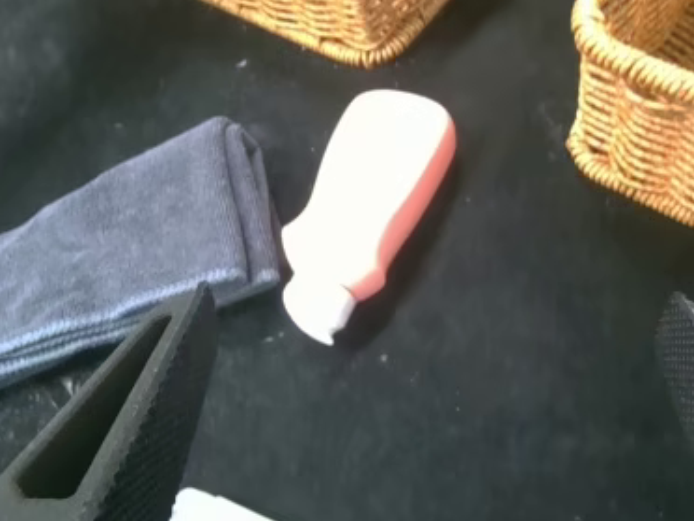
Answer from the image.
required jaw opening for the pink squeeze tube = 4.6 centimeters
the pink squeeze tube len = 11.5 centimeters
